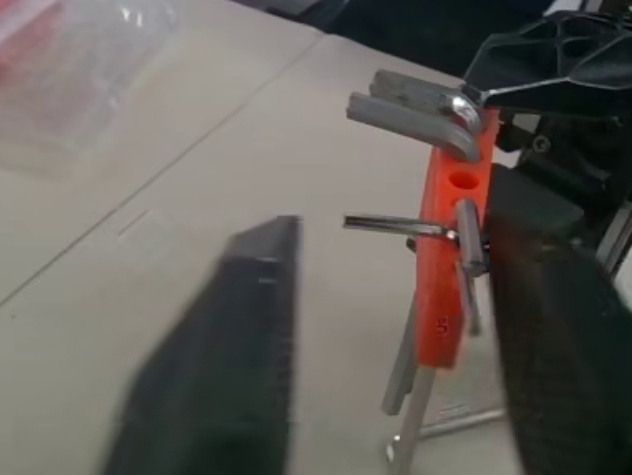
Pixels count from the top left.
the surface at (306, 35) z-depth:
27.3 inches
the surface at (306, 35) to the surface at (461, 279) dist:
25.2 inches
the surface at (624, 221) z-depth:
6.6 inches
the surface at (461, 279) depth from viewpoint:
3.7 inches
